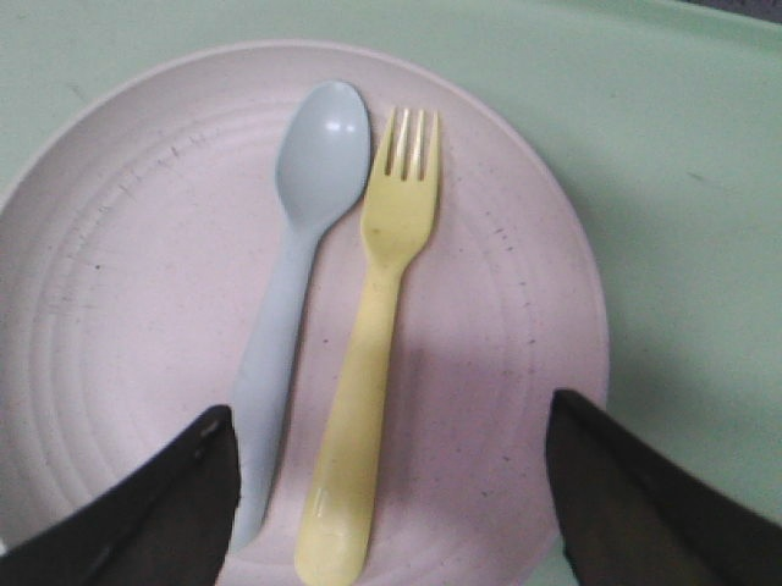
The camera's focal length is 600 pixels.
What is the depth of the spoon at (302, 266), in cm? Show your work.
True size ≈ 15.9 cm
Edge pixels: (247, 542), (339, 82)
Apparent size = √((339 − 247)² + (542 − 82)²) = 469 px
Distance from the camera = focal length × true size ÷ apparent size = 600 × 15.9 ÷ 469 = 20.3 cm
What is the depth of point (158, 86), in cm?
21.6
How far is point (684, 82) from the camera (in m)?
0.23
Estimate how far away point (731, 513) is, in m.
0.07
